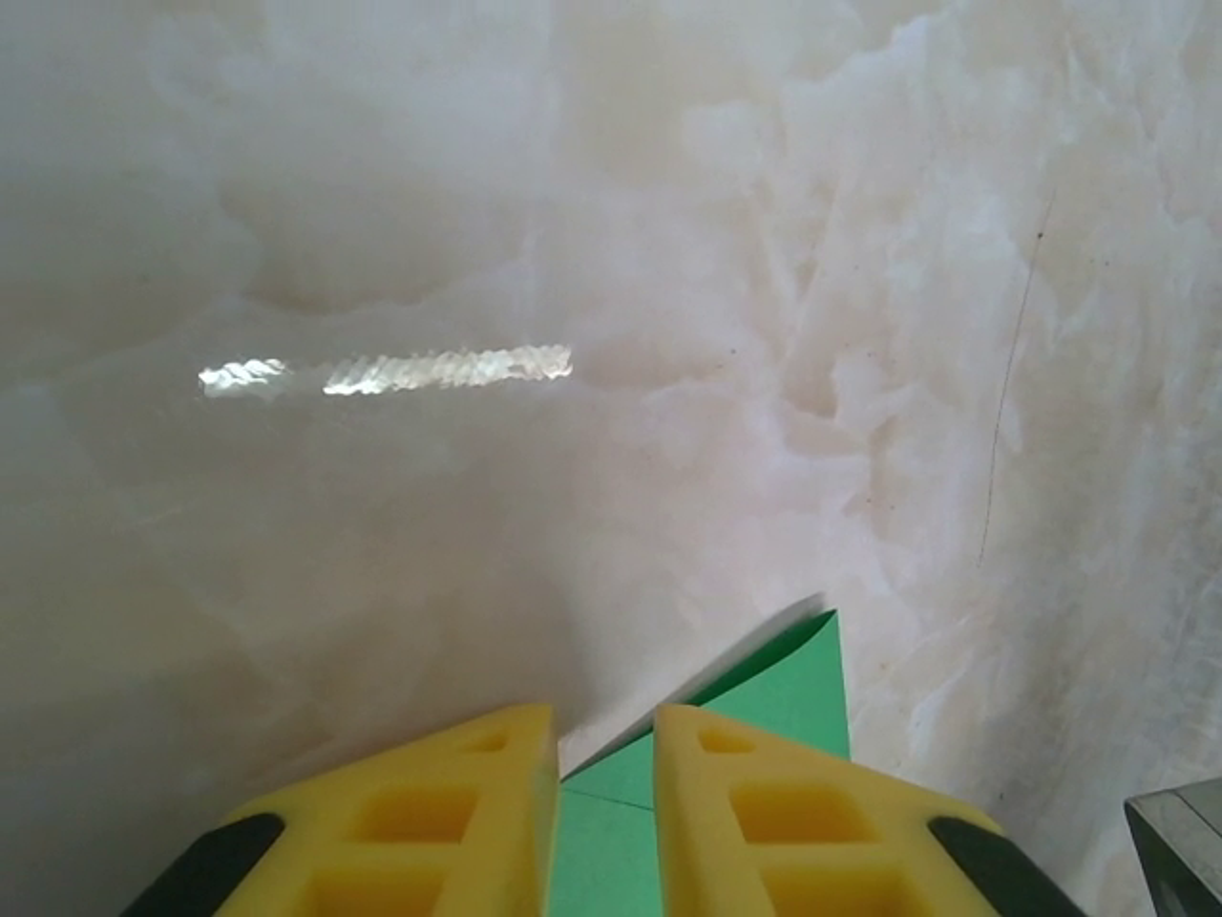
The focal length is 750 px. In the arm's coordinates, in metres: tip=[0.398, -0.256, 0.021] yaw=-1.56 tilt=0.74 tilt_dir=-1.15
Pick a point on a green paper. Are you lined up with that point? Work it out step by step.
Green paper: at (787, 688)
Going straight down, the gripper lands at: (582, 724)
Gap right in the picture: about 0.042 m
Gap up in the picture: about -0.007 m (measured parallel to the ground, though from here the point appears above the landing spot)
Picture right, in the arm's axes = (cos(yaw), sin(yaw)) = (cos(-1.56), sin(-1.56)) = (0.011, -1.000)
Picture up, in the arm's axes = (-sin(yaw), cos(yaw)) = (1.000, 0.011)
Move = gap right * picture right + gap up * picture up = 0.042 * (0.011, -1.000) + (-0.007) * (1.000, 0.011) = (-0.007, -0.042) m
Goal = tip + move = (0.398, -0.256) + (-0.007, -0.042) = (0.391, -0.298) m
Length of the move = sqrt((-0.007)^2 + (-0.042)^2) = 0.043 m
Lined up (within 0.02 m)? 0.043 >= 0.02, so no
